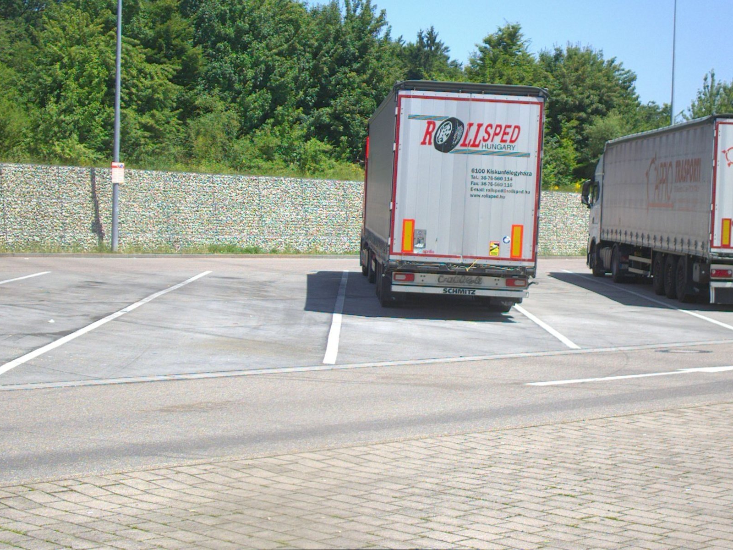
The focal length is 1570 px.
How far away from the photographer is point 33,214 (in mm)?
46409

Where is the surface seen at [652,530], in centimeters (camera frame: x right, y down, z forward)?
(141, 126, 779)

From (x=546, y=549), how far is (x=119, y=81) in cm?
4536

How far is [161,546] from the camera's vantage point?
710 cm

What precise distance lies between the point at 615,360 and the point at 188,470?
1211cm

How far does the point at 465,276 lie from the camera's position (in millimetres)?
26927

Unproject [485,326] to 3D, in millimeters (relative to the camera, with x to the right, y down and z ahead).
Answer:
(1959, 831, 25764)

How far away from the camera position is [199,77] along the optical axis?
55.7m

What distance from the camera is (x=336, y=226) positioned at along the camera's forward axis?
2173 inches

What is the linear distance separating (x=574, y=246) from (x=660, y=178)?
25574 mm

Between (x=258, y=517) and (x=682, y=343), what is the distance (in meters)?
17.2

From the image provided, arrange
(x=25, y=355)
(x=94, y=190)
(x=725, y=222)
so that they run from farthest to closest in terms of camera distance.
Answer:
(x=94, y=190)
(x=725, y=222)
(x=25, y=355)

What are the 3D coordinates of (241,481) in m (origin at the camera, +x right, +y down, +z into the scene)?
(-0.70, 1.15, 8.81)

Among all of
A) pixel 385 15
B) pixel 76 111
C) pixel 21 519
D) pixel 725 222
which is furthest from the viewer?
pixel 385 15

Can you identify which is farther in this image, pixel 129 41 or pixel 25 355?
pixel 129 41

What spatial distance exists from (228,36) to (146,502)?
164 ft

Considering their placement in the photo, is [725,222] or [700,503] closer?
[700,503]

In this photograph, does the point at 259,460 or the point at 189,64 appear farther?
the point at 189,64

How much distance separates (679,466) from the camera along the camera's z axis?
986cm

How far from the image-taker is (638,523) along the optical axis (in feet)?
26.2

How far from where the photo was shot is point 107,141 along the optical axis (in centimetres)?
5119

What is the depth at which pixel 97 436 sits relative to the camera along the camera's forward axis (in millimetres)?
11634

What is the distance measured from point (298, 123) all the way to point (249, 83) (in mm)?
2326
